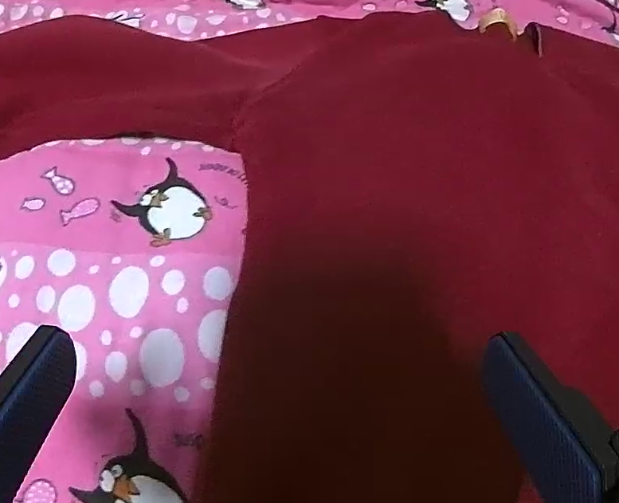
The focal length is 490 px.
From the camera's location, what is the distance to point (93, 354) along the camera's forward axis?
182mm

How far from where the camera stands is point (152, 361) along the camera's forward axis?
0.600 ft

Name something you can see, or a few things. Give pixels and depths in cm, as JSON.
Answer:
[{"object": "pink penguin blanket", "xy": [6, 255], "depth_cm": 20.1}, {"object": "dark red sweater", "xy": [484, 199], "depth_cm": 22.7}]

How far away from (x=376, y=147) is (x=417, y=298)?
0.286 feet

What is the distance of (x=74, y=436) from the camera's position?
164 mm

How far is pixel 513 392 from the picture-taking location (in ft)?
0.325

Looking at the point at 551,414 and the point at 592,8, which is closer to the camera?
the point at 551,414

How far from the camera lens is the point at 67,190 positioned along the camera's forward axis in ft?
0.765

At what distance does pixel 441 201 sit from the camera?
0.723ft

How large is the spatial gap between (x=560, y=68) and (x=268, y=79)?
0.727 feet

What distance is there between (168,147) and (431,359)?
18.0 centimetres

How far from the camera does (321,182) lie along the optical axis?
226 millimetres

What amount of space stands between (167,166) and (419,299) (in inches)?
5.85

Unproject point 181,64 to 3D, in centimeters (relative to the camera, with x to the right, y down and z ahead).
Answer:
(-7.5, -10.9, 26.7)

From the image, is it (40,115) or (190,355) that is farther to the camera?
(40,115)

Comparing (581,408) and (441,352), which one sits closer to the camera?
(581,408)

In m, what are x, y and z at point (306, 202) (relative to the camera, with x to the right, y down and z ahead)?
(-0.001, -0.022, 0.219)

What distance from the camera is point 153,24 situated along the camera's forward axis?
36.5 centimetres
